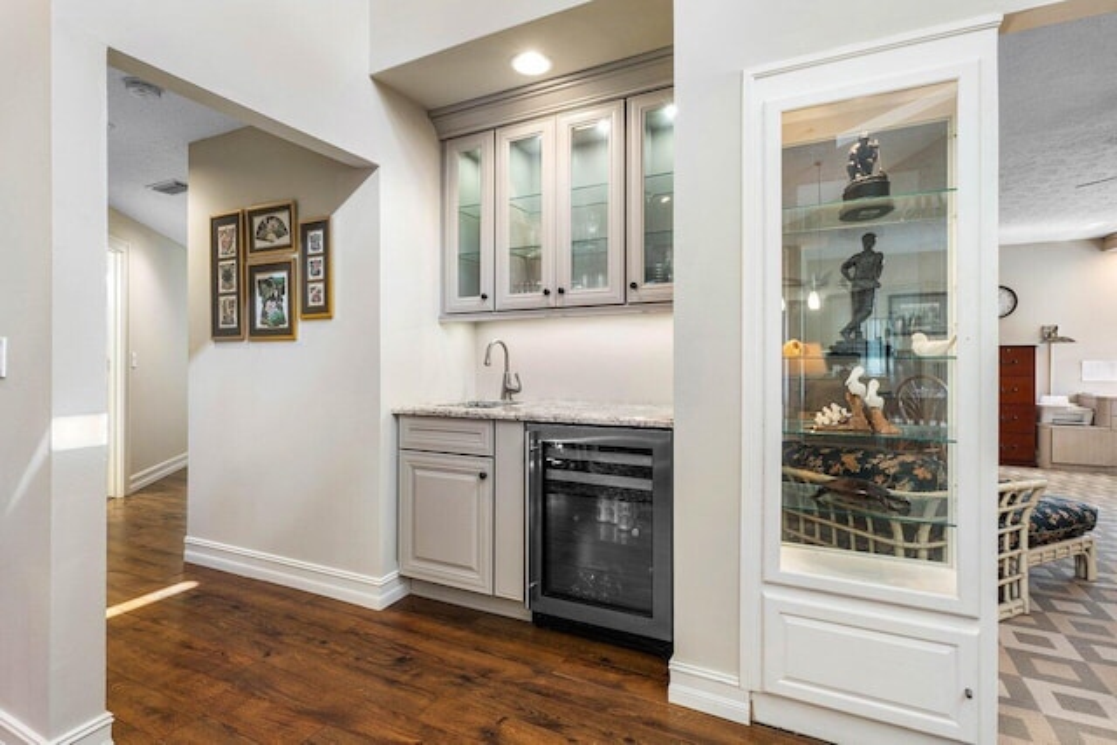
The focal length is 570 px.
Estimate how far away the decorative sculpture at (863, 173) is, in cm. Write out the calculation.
Edges: (861, 135), (871, 220)
Physical size ≈ 27.7 cm
Size in pixels = sqrt((871 - 861)^2 + (220 - 135)^2) = 86 px
Depth = focal length * physical size / size in pixels = 570 * 27.7 / 86 = 183.6 cm
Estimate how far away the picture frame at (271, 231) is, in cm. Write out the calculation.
Edges: (271, 204), (271, 252)
Physical size ≈ 25.7 cm
Size in pixels = 252 - 204 = 48 px
Depth = focal length * physical size / size in pixels = 570 * 25.7 / 48 = 305.2 cm
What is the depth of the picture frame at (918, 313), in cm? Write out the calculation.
Edges: (888, 313), (948, 313)
Physical size ≈ 18.7 cm
Size in pixels = 948 - 888 = 60 px
Depth = focal length * physical size / size in pixels = 570 * 18.7 / 60 = 177.7 cm
